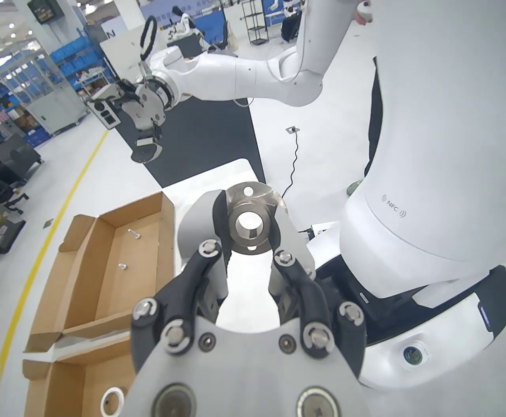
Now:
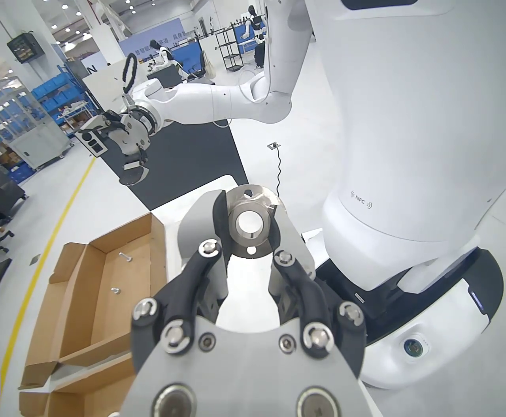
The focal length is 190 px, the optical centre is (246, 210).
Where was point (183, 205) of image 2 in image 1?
[195, 186]
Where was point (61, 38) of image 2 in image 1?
[82, 0]
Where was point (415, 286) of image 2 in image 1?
[431, 301]
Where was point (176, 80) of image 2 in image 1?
[197, 51]
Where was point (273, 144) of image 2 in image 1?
[292, 128]
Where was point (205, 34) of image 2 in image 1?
[231, 3]
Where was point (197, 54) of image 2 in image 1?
[220, 24]
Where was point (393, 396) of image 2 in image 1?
[383, 396]
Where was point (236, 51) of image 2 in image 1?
[262, 23]
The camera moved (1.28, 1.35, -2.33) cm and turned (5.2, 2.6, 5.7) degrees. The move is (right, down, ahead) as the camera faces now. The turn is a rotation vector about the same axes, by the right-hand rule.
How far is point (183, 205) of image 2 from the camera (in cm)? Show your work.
In image 1: (195, 186)
Lens distortion: small
With the camera's turn undone = (195, 186) rotated by (-5.2, -2.6, -5.7) degrees = (185, 209)
Parallax in y = 209 − 205 = 4 px, too small to triangulate
Depth ≈ 64.3 cm
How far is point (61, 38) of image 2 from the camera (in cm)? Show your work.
In image 1: (82, 0)
Lens distortion: too large to triangulate
Depth ≈ 450.4 cm
